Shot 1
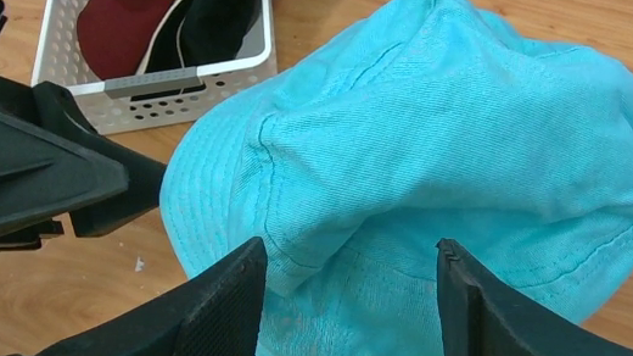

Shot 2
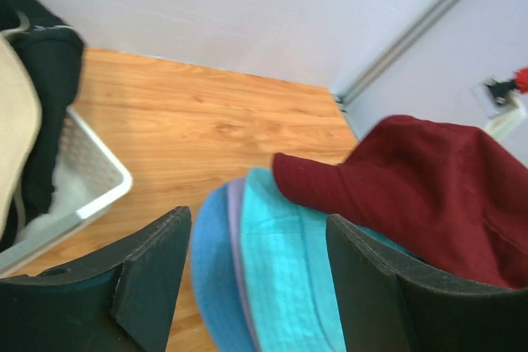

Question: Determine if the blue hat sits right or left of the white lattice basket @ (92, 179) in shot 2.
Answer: right

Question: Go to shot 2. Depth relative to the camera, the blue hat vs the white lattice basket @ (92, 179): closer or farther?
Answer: closer

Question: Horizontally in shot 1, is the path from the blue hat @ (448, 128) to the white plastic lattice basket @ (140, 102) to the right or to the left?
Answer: left

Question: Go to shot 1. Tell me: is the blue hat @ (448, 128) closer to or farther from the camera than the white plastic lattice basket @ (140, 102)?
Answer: closer

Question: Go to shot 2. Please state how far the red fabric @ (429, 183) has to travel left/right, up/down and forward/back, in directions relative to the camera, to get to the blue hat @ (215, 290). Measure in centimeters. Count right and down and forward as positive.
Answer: [-13.8, 8.5, 5.9]

